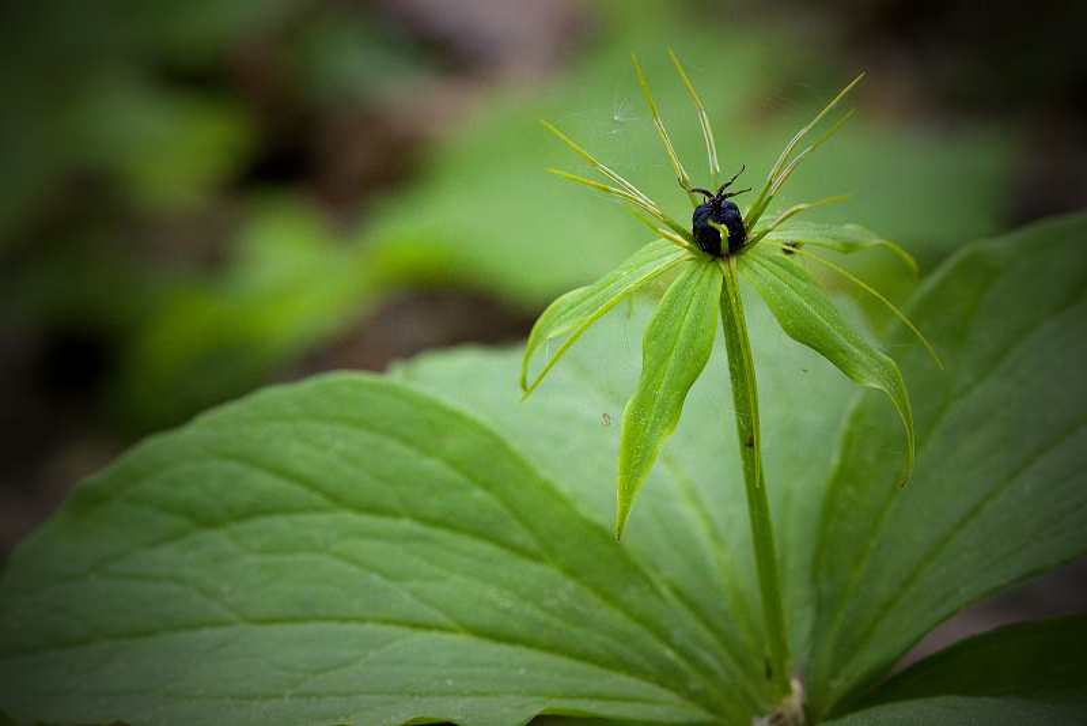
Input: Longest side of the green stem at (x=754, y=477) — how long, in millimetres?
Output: 64
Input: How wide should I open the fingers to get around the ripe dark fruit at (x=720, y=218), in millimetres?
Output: 7
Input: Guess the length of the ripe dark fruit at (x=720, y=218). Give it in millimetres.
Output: 12
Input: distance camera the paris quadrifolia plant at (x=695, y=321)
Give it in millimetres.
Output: 131
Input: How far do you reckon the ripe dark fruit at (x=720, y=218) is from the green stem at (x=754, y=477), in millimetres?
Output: 39
